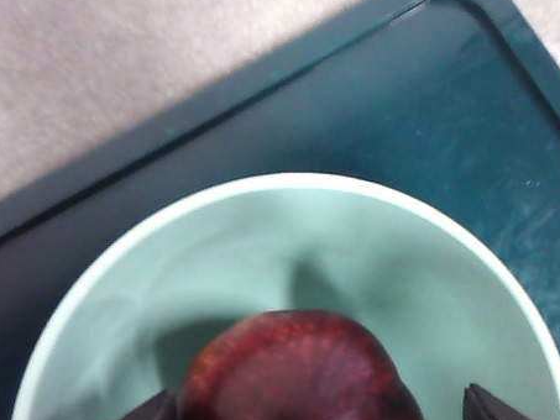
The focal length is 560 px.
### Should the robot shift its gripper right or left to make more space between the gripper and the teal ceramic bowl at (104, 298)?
right

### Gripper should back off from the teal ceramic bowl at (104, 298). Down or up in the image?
down

